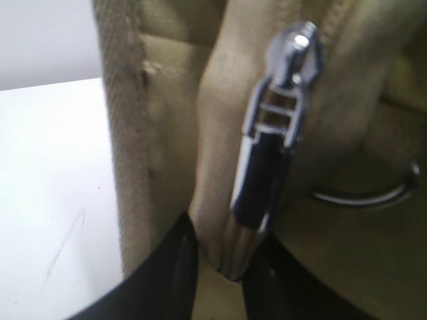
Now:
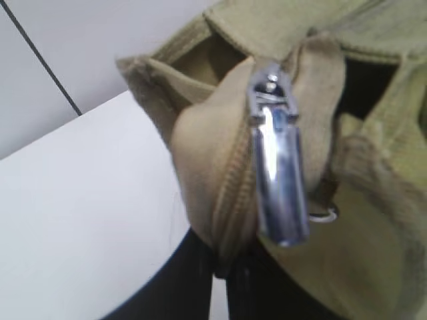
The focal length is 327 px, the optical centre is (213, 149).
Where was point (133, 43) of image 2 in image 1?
[91, 31]
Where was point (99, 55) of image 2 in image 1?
[45, 28]
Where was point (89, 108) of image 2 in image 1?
[9, 86]
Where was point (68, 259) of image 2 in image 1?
out of view
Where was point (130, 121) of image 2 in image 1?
[56, 108]
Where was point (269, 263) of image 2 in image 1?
on the gripper
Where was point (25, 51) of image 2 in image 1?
out of view
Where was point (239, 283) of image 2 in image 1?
on the gripper
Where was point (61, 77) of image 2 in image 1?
out of view
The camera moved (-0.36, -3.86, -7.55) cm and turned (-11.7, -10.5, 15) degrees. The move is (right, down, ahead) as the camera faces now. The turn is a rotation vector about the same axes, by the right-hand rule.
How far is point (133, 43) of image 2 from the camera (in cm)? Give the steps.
Match in image 1: (91, 31)
Lens distortion: small
With the camera's turn undone = (91, 31) rotated by (11.7, 10.5, -15) degrees = (112, -10)
Parallax in y = -10 - 43 = -53 px
Pixels from centre = -10 - 149 = -159 px
Depth = (focal length * move down - pixels from centre * move ahead) / parallax = (327 * (-3.86) - (-159) * (-7.55)) / (-53) = (-1262.22 - 1200.45) / (-53) = -2462.67 / (-53) = 46.5 cm
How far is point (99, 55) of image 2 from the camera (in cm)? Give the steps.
Match in image 1: (45, 28)
Lens distortion: small
With the camera's turn undone = (45, 28) rotated by (11.7, 10.5, -15) degrees = (71, 2)
Parallax in y = 2 - 55 = -53 px
Pixels from centre = 2 - 149 = -147 px
Depth = (focal length * move down - pixels from centre * move ahead) / parallax = (327 * (-3.86) - (-147) * (-7.55)) / (-53) = (-1262.22 - 1109.85) / (-53) = -2372.07 / (-53) = 44.8 cm
